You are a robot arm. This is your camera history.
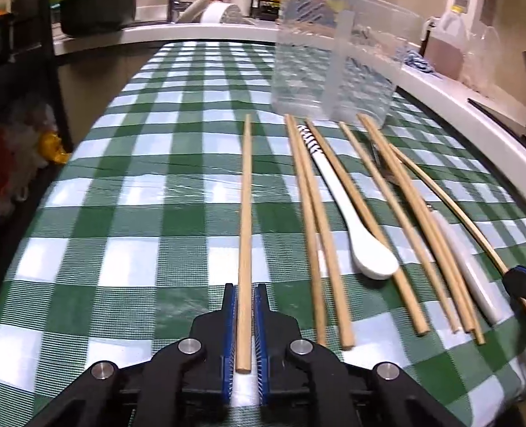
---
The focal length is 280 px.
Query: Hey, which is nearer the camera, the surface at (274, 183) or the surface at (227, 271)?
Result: The surface at (227, 271).
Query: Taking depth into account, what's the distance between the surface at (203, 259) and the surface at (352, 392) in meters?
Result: 0.102 m.
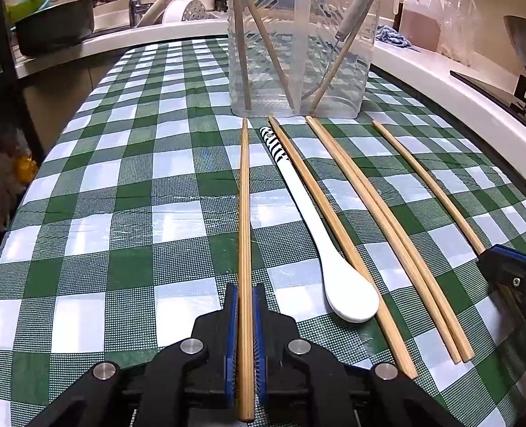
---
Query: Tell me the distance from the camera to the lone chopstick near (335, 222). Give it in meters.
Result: 0.163 m.
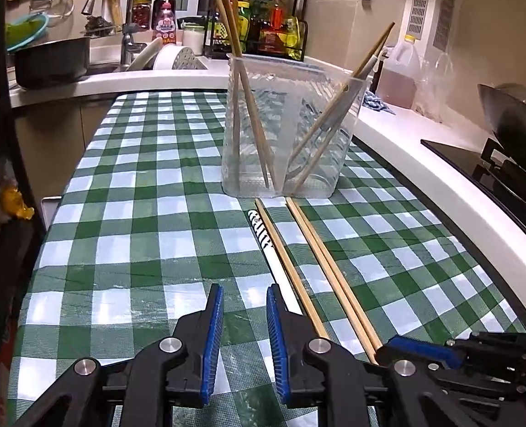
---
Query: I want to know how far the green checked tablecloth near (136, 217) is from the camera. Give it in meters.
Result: 0.263 m.
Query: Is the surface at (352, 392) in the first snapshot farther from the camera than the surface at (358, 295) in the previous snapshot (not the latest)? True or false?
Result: False.
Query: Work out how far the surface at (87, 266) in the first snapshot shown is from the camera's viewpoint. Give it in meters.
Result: 0.128 m.
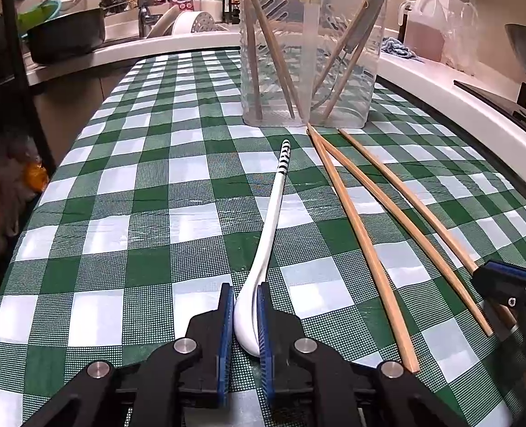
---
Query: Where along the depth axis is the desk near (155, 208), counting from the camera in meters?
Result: 0.180 m.
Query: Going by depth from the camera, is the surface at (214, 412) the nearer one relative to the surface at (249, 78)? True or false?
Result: True.
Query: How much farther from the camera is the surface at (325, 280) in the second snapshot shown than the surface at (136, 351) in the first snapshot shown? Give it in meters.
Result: 0.029 m.
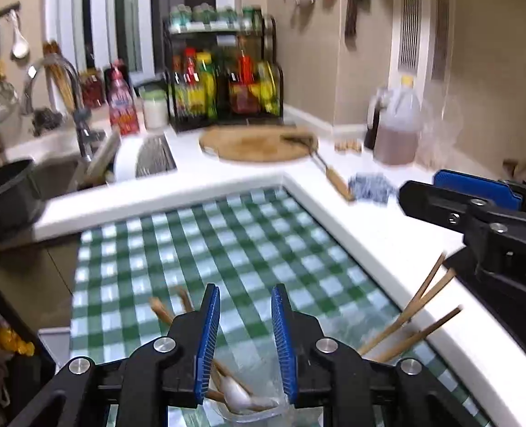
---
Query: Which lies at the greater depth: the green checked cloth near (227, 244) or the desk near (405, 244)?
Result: The green checked cloth.
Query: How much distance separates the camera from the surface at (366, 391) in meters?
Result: 0.058 m.
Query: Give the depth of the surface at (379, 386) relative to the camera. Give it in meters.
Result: 0.066 m.
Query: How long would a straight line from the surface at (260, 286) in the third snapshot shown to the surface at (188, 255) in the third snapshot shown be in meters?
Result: 0.067 m.
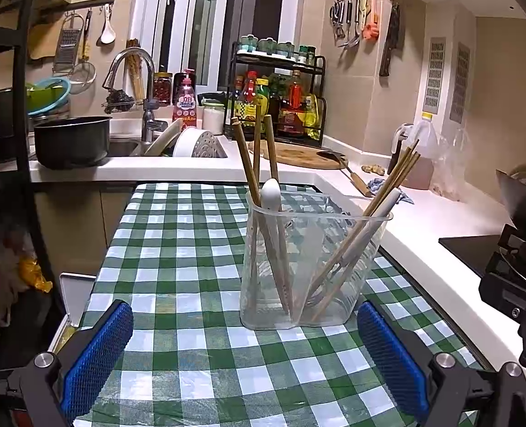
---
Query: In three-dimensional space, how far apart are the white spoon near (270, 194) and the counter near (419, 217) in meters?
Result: 0.492 m.
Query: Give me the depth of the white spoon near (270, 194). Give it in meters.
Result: 0.239 m.
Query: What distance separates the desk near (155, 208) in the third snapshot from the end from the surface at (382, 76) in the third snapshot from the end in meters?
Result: 0.480 m.
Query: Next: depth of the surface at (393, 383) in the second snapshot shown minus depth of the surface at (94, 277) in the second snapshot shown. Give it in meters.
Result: -0.071 m.
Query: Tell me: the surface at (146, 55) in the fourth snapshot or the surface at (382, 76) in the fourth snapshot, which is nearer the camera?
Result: The surface at (382, 76) in the fourth snapshot.
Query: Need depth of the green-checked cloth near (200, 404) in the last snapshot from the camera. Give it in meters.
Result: 0.209 m.
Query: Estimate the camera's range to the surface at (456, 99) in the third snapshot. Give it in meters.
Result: 0.790 m.
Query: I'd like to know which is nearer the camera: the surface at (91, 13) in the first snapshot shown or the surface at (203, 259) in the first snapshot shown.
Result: The surface at (203, 259) in the first snapshot shown.
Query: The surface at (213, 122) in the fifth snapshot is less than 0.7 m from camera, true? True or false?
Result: False.
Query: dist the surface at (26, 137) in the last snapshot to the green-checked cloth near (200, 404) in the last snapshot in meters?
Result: 0.740 m.
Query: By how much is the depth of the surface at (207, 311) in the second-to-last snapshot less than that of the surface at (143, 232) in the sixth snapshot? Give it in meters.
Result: 0.376 m.
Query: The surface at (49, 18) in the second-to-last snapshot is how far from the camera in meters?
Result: 0.650 m.
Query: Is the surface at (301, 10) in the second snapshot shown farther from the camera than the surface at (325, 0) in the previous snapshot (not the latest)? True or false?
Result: False.
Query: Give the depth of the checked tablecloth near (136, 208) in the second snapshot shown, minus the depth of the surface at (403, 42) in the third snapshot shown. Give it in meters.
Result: -0.533 m.
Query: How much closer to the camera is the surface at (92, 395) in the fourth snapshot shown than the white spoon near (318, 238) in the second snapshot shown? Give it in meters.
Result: 0.105 m.
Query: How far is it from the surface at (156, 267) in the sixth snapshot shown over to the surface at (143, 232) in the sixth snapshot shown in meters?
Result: 0.114 m.
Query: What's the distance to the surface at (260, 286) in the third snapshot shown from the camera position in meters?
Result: 0.221 m.
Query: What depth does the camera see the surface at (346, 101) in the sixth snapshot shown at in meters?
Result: 0.994 m.
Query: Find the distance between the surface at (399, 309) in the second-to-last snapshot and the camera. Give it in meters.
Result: 0.396 m.
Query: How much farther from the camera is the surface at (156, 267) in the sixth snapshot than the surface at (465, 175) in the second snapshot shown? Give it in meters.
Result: 0.162 m.
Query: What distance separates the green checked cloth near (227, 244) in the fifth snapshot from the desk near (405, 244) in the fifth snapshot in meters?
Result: 0.325 m.
